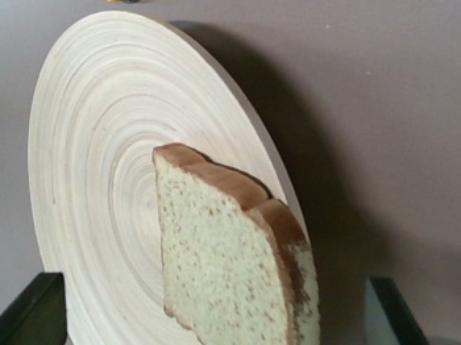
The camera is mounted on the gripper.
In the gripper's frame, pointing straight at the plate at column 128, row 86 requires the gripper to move up.
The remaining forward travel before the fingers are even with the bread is 7.8 cm.
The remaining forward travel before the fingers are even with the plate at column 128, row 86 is 18.6 cm.
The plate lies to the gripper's left.
